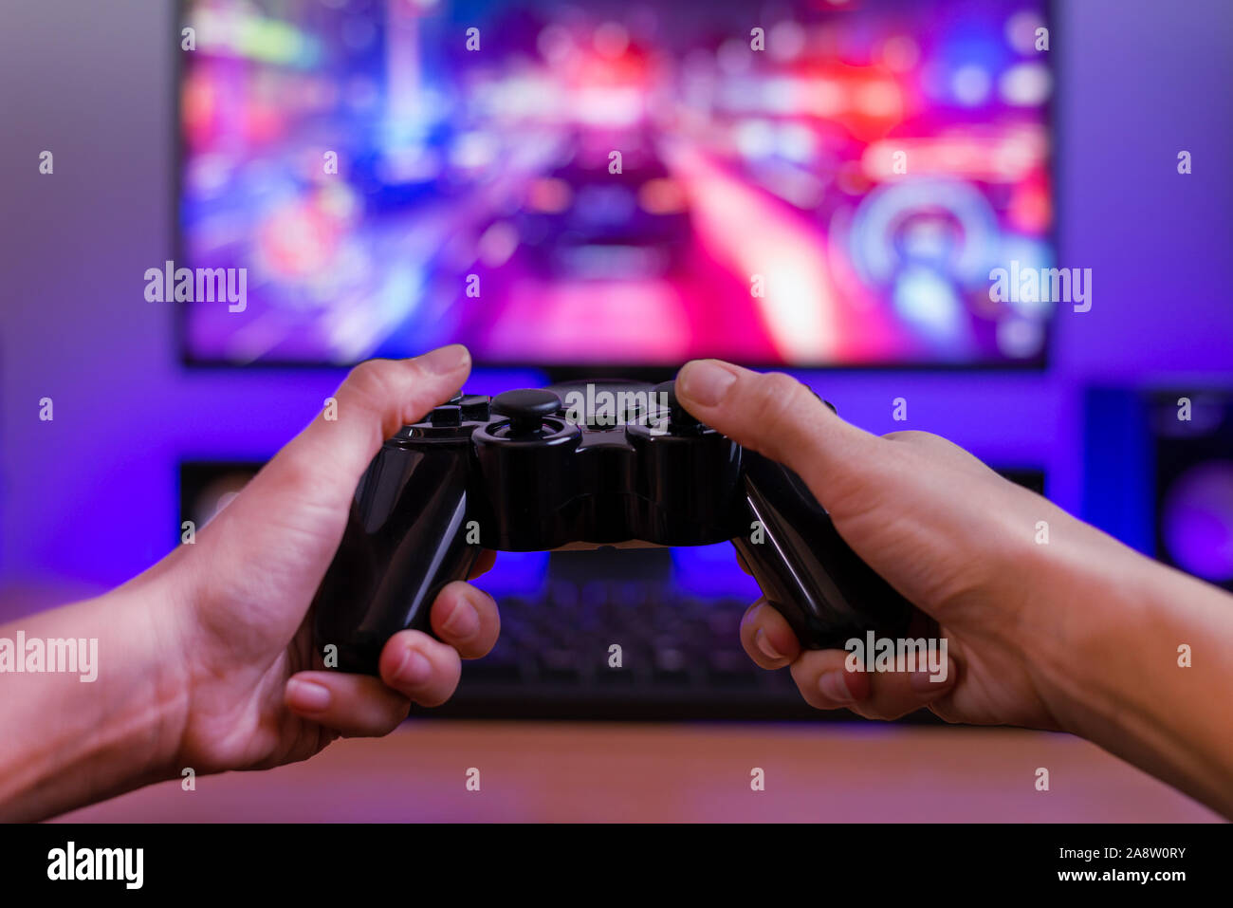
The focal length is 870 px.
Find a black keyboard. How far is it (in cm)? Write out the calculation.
Pixel: (648, 673)
Endpoints: (467, 661), (858, 717)
Apparent size = √((858 - 467)² + (717 - 661)²) = 395 px
Physical size ≈ 17.5 cm
Distance = focal length · physical size / apparent size = 870 · 17.5 / 395 = 38.5 cm
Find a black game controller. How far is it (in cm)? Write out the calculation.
Pixel: (582, 504)
Endpoints: (356, 504), (829, 518)
Apparent size = √((829 - 356)² + (518 - 504)²) = 473 px
Physical size ≈ 13.4 cm
Distance = focal length · physical size / apparent size = 870 · 13.4 / 473 = 24.6 cm
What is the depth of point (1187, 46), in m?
0.467
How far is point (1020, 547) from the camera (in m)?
0.247
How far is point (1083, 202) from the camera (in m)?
0.474
